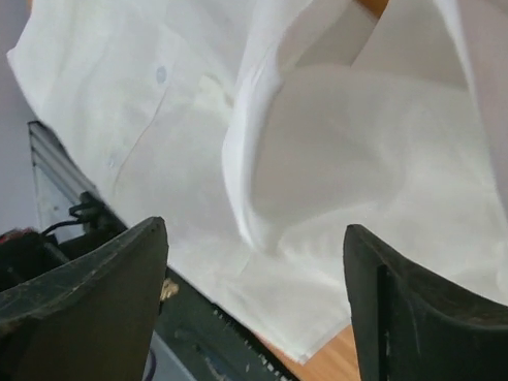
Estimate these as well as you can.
Q: Give the along-axis distance from the fingertip plane to the white garment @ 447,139.
[1] 249 mm
[2] 24 mm
[3] 114 mm
[4] 52 mm
A: [4]
Q: I need to line up with the white garment. How far sideways?
[1] 82 mm right
[2] 82 mm left
A: [1]
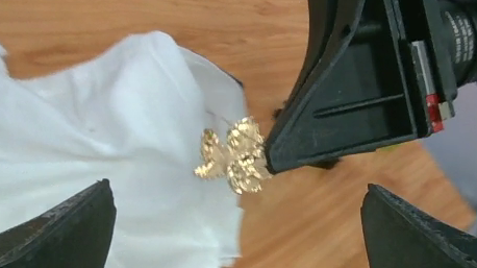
Q: Give the along-axis distance from the fingertip plane to the gold brooch.
[1] 29 mm
[2] 52 mm
A: [2]
Q: I need to line up with the gold brooch. How far sideways? A rough figure will do.
A: 2 mm left
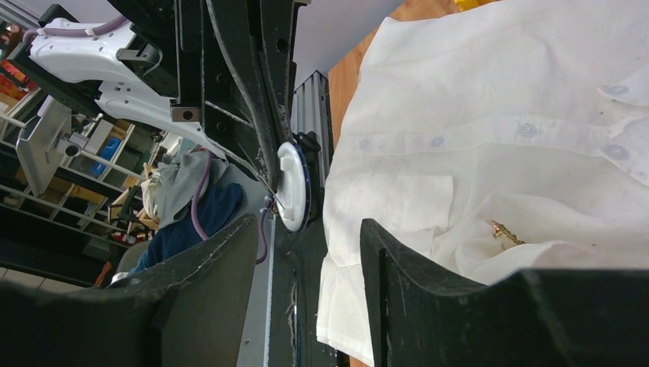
Q: Give the along-axis distance from the fingertip plane to the garment @ 494,133.
[1] 139 mm
[2] 80 mm
A: [1]
Q: I need to line up with the garment @ 494,133. How far sideways?
[1] 161 mm left
[2] 161 mm right
A: [2]
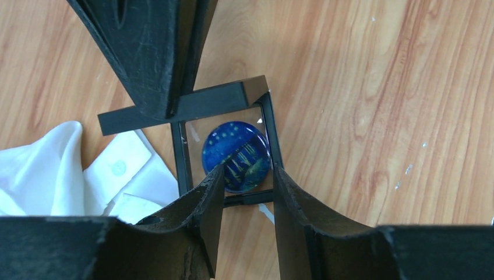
Q: Give the along-axis distance from the fingertip plane to the thin dark blue disc. A rough figure will do.
A: 14 mm
Q: I need to line up with the thin dark blue disc. How far sideways? A rough figure will do.
A: 8 mm left
